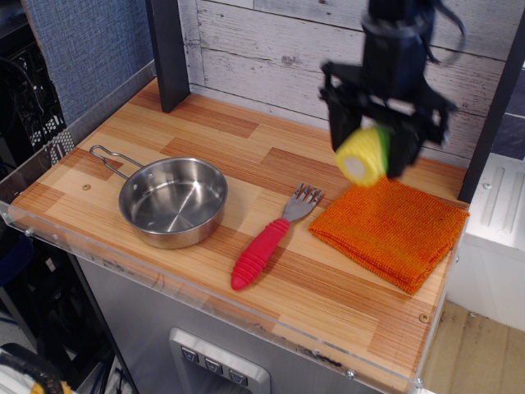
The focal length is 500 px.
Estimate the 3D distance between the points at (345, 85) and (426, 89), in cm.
5.9
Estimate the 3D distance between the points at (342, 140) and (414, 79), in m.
0.070
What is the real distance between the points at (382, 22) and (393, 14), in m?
0.009
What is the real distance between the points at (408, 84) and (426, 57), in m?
0.026
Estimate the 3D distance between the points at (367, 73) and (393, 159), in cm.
6.5
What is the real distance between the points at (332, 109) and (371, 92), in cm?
3.8
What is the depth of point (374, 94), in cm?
34.3
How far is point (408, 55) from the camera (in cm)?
32.6
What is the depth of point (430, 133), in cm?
34.0
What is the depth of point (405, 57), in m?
0.324
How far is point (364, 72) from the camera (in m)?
0.342
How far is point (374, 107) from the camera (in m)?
0.362
